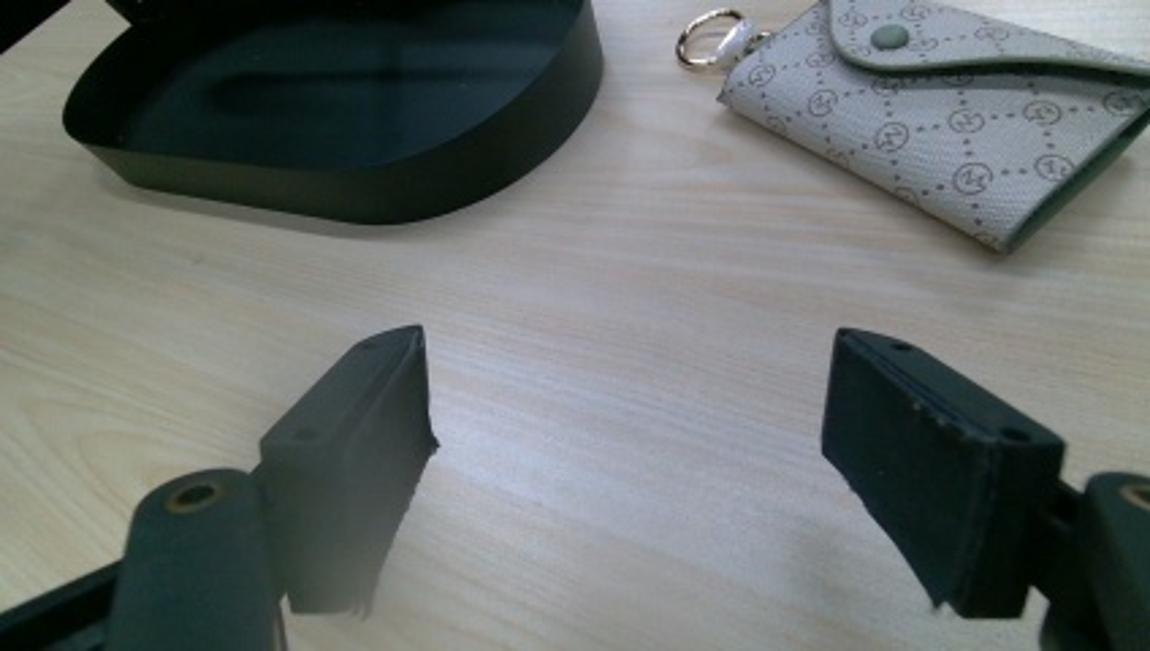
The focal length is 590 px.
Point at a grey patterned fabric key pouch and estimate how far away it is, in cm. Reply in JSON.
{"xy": [964, 107], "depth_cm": 16.1}
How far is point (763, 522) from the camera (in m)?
0.138
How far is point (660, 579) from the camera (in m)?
0.138
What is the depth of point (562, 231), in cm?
20.5
